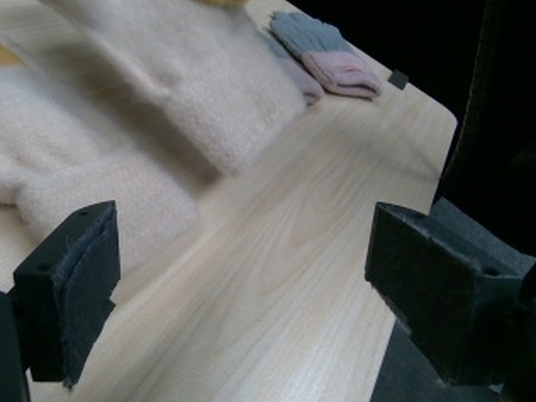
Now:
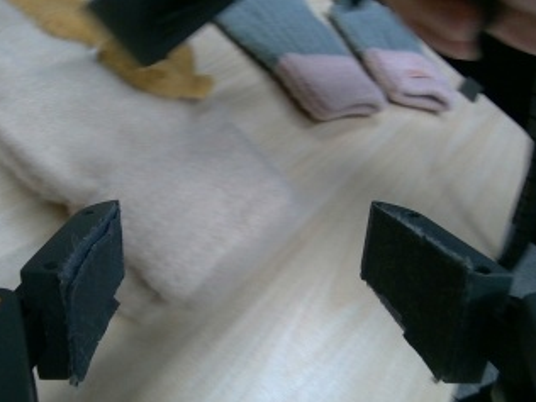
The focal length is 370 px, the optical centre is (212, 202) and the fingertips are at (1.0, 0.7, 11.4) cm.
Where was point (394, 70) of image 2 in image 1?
[328, 67]
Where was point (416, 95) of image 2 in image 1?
[349, 85]
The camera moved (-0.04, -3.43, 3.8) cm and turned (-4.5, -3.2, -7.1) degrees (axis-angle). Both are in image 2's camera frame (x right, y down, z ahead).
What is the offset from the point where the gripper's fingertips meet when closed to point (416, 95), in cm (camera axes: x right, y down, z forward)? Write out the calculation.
Same point in image 1: (349, 85)
Lens distortion: small
With the camera's turn undone = (349, 85) rotated by (4.5, 3.2, 7.1) degrees = (393, 69)
Shift in y = 69 - 95 = -26 px
Pixels from centre = 69 - 202 = -133 px
Depth = (focal length × move down - pixels from centre × move ahead) / shift = (370 × (-3.43) - (-133) × 3.8) / (-26) = (-1269.1 - (-505.4)) / (-26) = -763.7 / (-26) = 29.4 cm
Right of the camera ≈ 16.4 cm
Down from the camera ≈ -8.5 cm
Offset = (right, down, depth) - fingertips = (16.4, -8.5, 29.4) - (1.0, 0.7, 11.4) = (15.4, -9.2, 18.0) cm
Between the fingers? no
